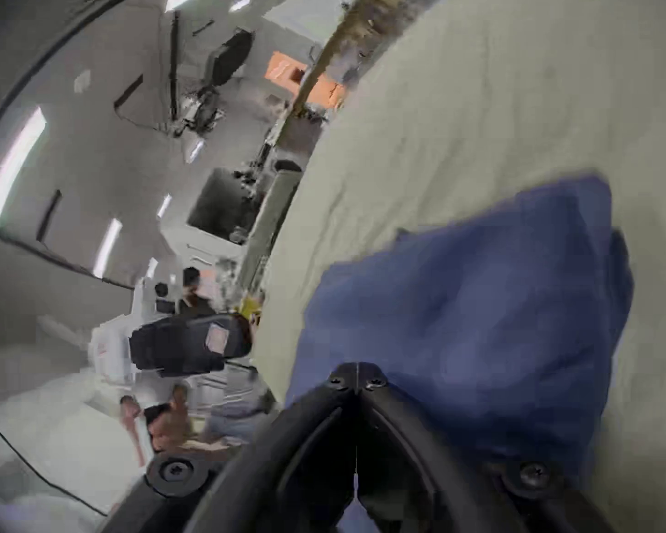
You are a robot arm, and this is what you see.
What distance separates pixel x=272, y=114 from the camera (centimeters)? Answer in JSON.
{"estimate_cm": 726.6}
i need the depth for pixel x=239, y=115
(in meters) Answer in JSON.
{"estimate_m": 7.240}
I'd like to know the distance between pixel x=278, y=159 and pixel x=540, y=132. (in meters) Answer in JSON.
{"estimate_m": 3.009}
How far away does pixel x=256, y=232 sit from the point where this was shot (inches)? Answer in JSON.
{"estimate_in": 76.8}
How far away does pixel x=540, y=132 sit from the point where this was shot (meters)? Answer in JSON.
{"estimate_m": 0.111}
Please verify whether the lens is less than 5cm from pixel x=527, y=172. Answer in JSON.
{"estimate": false}
